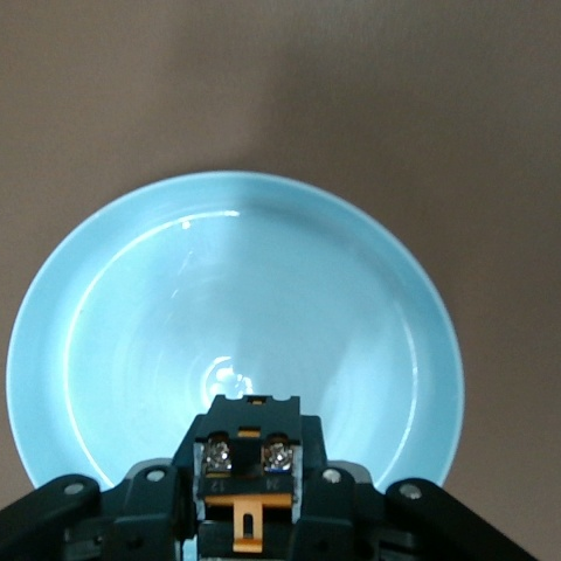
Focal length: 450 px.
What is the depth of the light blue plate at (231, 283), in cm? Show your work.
Real size ≈ 17.7 cm
Opposite edges: (14, 329), (453, 331)
Apparent size = √((453 − 14)² + (331 − 329)²) = 439 px
Depth = focal length × real size ÷ apparent size = 450 × 17.7 ÷ 439 = 18.1 cm
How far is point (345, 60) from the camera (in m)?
0.180
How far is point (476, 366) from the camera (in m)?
0.201
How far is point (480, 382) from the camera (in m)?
0.202
